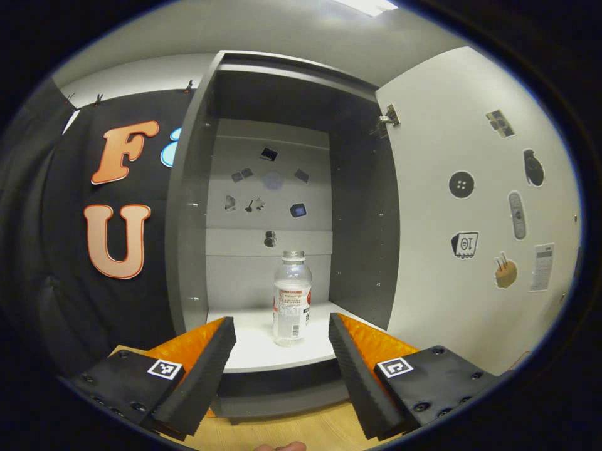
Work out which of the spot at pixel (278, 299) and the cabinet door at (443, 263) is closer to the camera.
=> the cabinet door at (443, 263)
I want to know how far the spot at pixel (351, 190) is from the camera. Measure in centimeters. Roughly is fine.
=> 49cm
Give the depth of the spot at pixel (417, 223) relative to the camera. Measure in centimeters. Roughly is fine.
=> 29cm
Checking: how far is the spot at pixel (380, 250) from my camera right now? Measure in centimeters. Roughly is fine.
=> 38cm
